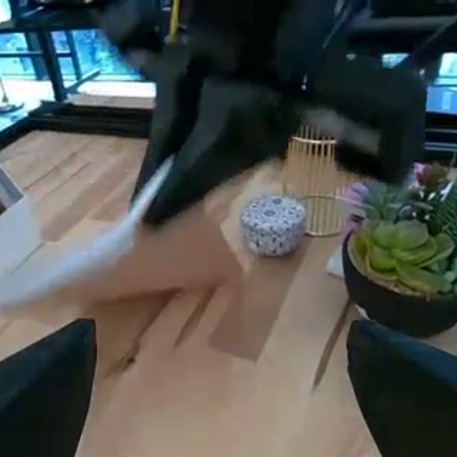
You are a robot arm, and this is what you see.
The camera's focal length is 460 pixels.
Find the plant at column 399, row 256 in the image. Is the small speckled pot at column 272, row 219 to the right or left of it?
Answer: Left
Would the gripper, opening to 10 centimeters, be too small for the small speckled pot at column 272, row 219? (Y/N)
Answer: N
